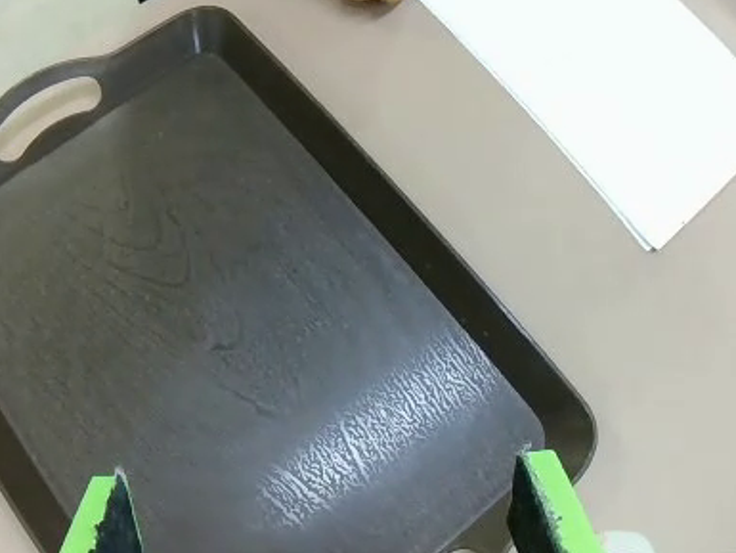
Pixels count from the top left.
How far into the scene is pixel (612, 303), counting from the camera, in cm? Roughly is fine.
43 cm
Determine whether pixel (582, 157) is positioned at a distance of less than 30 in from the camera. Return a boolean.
True
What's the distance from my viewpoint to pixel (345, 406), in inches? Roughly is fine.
15 in
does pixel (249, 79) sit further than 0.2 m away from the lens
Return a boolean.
True
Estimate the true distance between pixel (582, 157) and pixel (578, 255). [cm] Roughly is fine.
7 cm
